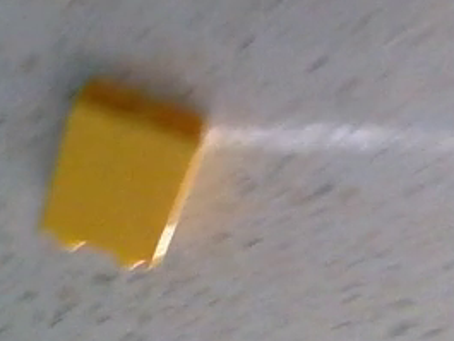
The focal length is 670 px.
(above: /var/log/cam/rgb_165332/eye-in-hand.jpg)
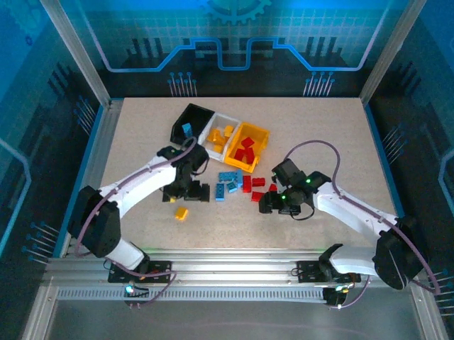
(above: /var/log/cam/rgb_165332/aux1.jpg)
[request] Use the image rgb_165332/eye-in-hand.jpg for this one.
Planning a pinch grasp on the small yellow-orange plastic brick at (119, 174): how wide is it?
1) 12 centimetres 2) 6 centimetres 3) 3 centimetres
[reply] 3) 3 centimetres
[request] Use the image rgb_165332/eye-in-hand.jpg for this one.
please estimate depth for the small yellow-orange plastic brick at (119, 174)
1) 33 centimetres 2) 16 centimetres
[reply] 2) 16 centimetres
